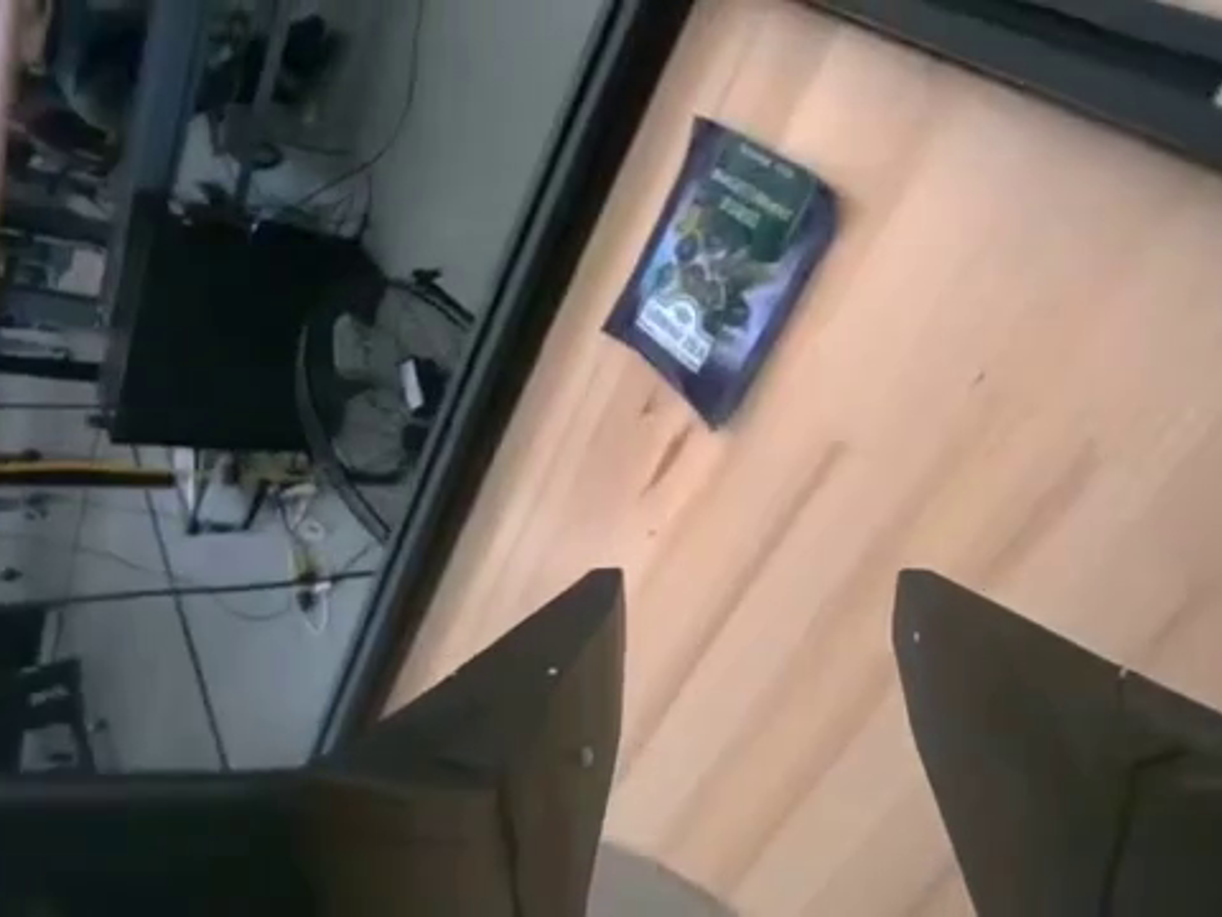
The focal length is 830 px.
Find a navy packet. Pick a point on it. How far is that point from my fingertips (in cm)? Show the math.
Where the fingertips would meet: at (771, 604), depth ~ 10.9 cm
Navy packet: at (719, 268), depth ~ 24.6 cm
Forward = object depth - fingertip depth = 24.6 - 10.9 = 13.7 cm
Right of the fingertips ~ -0.2 cm
Down from the fingertips ~ -7.7 cm
Total distance = sqrt(forward**2 + right**2 + down**2) = sqrt(13.7**2 + (-0.2)**2 + (-7.7)**2) = 15.7 cm
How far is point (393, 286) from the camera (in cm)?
137.6
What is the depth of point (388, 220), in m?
2.180
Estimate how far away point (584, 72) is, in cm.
27.2
